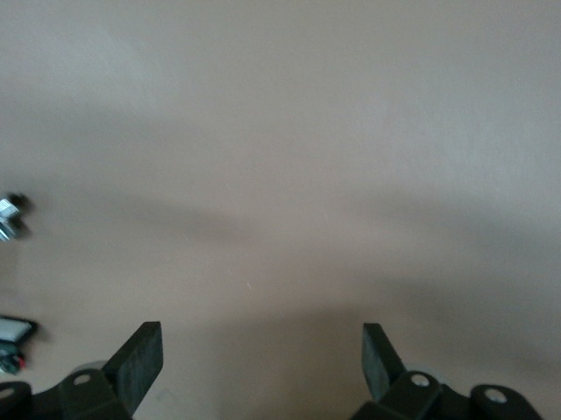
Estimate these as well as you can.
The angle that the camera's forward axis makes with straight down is 13°.
